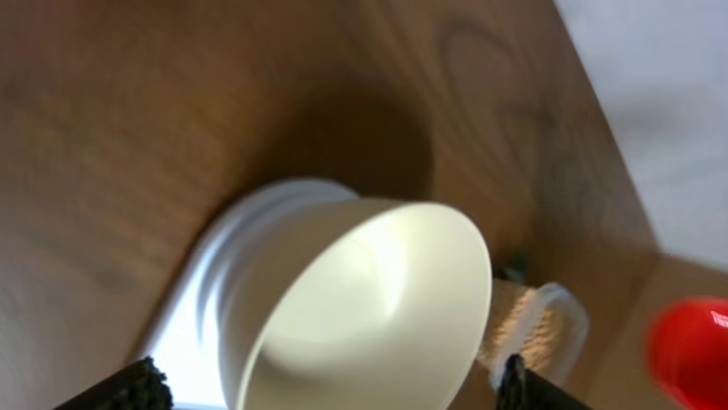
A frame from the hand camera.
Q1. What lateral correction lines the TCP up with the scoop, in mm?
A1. right 196 mm

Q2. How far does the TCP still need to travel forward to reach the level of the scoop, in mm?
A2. 107 mm

